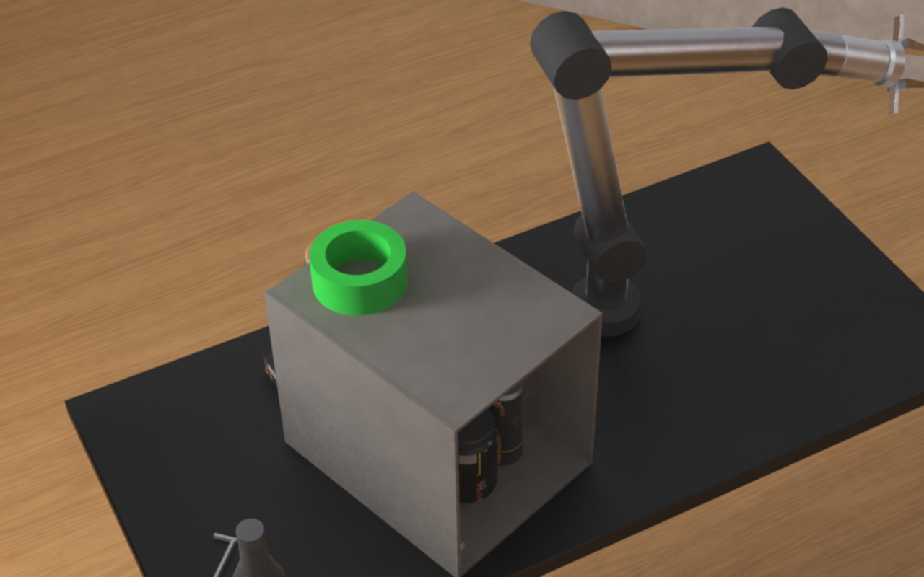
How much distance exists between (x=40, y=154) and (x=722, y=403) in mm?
2309

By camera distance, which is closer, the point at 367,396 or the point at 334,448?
the point at 367,396

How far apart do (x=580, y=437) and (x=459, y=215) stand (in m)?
1.762

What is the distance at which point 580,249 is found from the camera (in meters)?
2.376

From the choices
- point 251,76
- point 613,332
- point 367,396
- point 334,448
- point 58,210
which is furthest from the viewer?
point 251,76

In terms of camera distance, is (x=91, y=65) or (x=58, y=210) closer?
(x=58, y=210)

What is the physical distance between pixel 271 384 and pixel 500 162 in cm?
180.8

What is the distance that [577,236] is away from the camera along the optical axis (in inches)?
86.51

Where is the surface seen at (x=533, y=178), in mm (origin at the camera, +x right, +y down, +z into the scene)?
(169, -261, 3878)

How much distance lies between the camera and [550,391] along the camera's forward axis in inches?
81.28

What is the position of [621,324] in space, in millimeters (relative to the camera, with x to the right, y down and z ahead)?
(219, 50, 2237)

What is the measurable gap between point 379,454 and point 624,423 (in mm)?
371

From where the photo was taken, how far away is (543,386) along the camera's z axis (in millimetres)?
2070

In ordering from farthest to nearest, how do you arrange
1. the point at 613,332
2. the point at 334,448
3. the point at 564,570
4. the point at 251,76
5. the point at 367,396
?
1. the point at 251,76
2. the point at 564,570
3. the point at 613,332
4. the point at 334,448
5. the point at 367,396

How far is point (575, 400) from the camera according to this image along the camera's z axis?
80.06 inches

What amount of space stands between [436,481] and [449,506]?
0.116ft

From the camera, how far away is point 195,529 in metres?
2.029

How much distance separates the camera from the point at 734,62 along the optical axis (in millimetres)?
2032

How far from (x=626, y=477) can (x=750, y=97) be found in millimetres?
2192

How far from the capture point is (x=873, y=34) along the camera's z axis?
13.255 feet

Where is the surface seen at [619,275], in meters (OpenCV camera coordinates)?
(0.209, -0.018, 2.178)

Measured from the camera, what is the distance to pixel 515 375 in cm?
183.4
